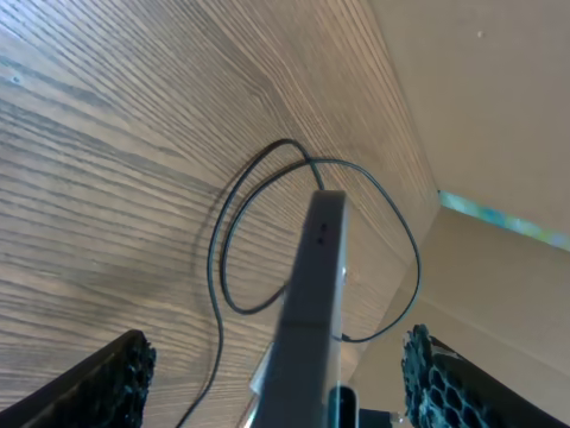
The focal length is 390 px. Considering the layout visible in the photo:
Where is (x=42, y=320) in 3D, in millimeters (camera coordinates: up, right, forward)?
(-74, -170, 268)

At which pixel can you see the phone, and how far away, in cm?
(312, 296), 5.9 cm

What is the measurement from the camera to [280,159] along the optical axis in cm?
39.8

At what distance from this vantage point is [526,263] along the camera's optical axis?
2.493 ft

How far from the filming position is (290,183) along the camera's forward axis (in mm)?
425

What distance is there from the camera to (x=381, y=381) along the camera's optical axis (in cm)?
81.3

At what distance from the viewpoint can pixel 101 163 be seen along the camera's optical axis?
0.259m

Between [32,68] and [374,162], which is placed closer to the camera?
[32,68]

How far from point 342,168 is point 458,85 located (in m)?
0.174

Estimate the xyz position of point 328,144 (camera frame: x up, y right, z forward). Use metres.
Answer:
(0.082, 0.051, 0.454)

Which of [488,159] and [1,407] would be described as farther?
[488,159]

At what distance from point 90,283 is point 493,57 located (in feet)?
1.443

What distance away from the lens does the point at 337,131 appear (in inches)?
18.08

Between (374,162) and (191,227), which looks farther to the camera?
(374,162)

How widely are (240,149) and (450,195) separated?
0.610 m

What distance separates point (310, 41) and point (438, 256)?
62.6 centimetres

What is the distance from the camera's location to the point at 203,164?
1.066 feet

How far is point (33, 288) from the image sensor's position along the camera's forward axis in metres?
0.255
